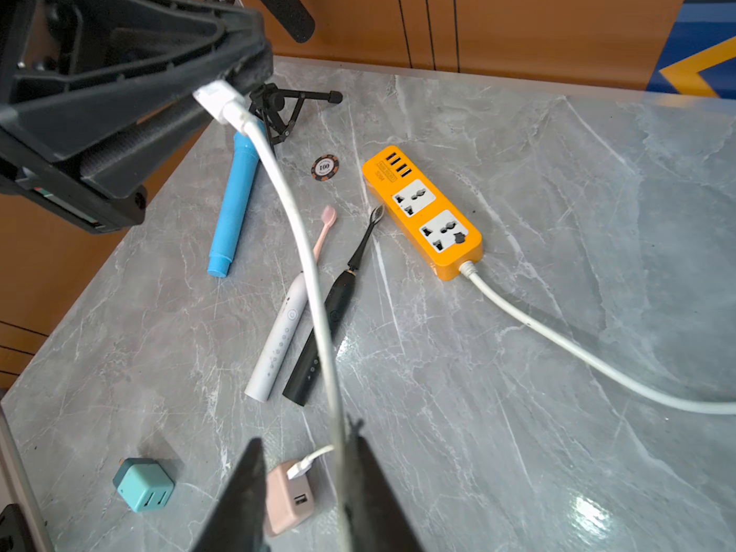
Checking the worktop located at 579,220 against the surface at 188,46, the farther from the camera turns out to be the worktop located at 579,220.
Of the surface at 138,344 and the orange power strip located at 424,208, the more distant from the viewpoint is the surface at 138,344.
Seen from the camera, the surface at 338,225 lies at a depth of 0.43 metres.
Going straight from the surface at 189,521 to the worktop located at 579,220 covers 0.46 metres.
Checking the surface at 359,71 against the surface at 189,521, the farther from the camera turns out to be the surface at 359,71.
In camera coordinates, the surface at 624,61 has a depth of 0.41 metres.
